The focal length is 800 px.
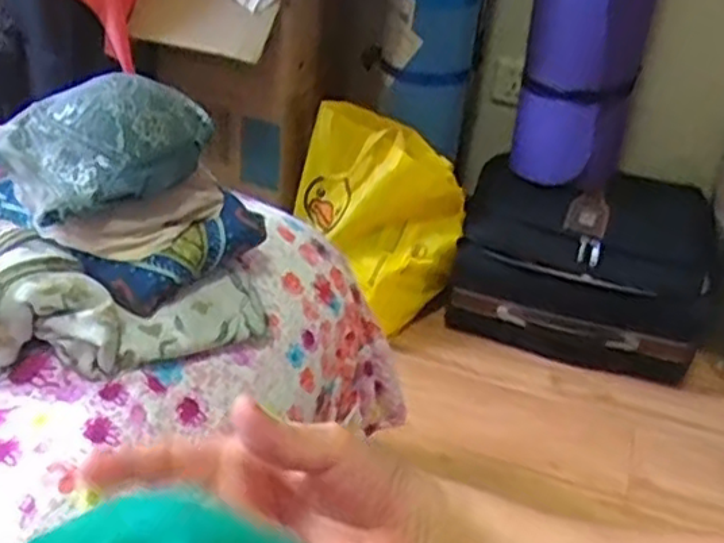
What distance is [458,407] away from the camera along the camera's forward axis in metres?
1.353

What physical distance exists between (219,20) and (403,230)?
19.98 inches

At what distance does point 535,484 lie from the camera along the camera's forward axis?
4.094ft

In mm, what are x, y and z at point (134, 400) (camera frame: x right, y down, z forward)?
(-184, 104, 639)

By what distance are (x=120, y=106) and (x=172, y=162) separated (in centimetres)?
6.3

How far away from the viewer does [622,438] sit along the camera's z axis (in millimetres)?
1324

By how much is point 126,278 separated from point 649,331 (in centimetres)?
99.6

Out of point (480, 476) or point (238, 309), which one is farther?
point (480, 476)

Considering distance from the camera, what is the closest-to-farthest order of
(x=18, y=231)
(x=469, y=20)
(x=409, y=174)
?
(x=18, y=231), (x=409, y=174), (x=469, y=20)

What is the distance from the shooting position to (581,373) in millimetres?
1435

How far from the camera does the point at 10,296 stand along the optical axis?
2.047 feet

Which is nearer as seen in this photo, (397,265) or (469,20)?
(397,265)

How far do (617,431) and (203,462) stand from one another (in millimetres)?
1111

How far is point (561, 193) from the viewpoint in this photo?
4.918ft

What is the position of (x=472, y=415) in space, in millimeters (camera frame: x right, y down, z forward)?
(184, 241, 1341)

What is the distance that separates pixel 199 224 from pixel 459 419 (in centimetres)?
73.2

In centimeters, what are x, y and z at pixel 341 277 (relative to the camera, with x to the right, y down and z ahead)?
(-2.4, 0.7, 90.9)

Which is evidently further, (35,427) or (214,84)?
(214,84)

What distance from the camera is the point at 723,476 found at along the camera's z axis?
126.0 cm

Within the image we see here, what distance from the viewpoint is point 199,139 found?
2.338 feet

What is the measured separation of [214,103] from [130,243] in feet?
2.865

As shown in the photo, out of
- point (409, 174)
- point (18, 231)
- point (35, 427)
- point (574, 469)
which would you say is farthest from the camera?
point (409, 174)

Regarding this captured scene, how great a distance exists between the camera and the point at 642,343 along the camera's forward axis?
1.391 m
